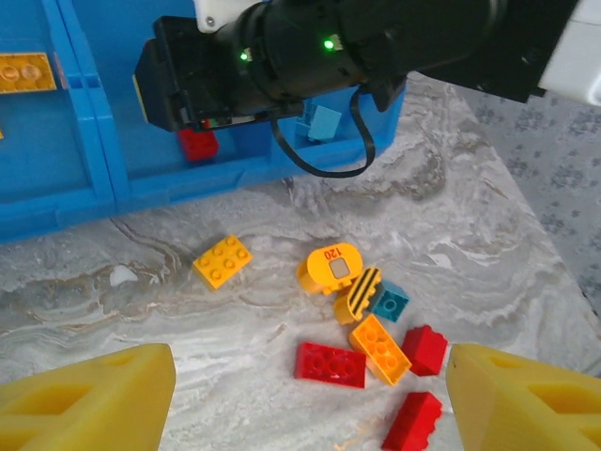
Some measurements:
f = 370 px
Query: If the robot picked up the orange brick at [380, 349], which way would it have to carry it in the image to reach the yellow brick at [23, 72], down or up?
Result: up
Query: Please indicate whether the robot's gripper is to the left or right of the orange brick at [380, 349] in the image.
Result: left
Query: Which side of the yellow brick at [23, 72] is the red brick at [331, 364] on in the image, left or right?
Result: right
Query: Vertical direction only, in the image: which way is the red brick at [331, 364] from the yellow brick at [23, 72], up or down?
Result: down
